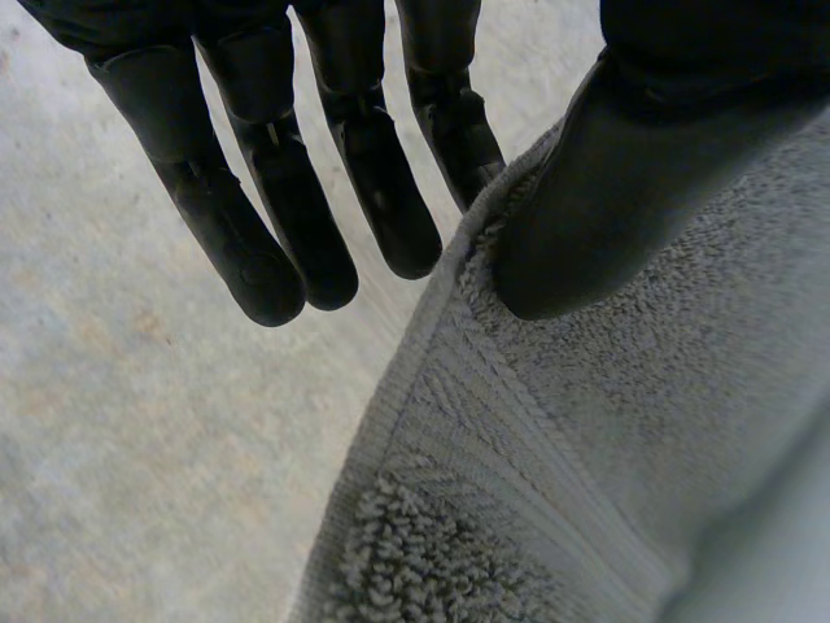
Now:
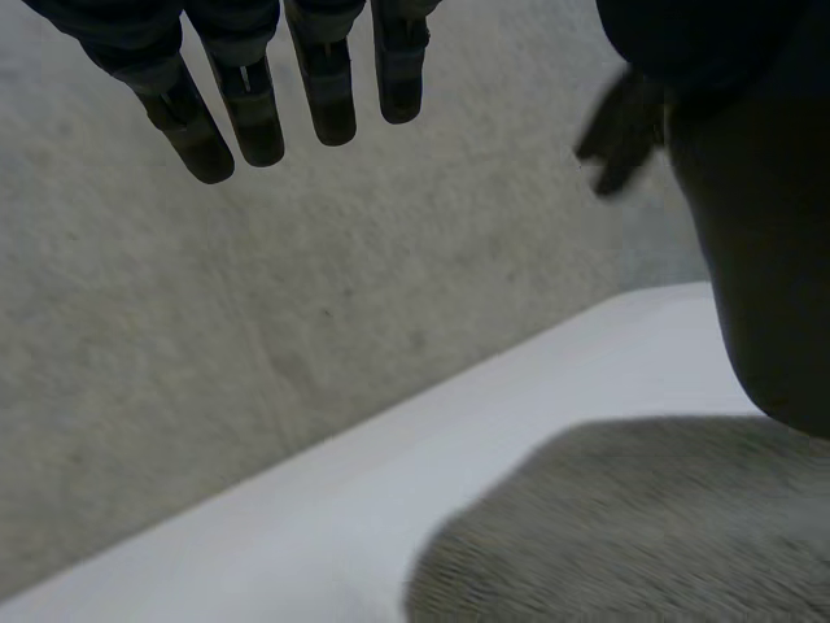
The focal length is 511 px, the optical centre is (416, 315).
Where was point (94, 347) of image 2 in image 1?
[314, 395]
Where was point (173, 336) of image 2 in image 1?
[364, 367]
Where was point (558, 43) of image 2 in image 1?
out of view
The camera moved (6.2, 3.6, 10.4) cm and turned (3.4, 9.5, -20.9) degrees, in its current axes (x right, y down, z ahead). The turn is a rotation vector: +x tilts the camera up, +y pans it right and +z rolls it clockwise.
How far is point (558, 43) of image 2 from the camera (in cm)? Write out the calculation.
In image 1: out of view, so can't triangulate
Depth ≈ 90.2 cm
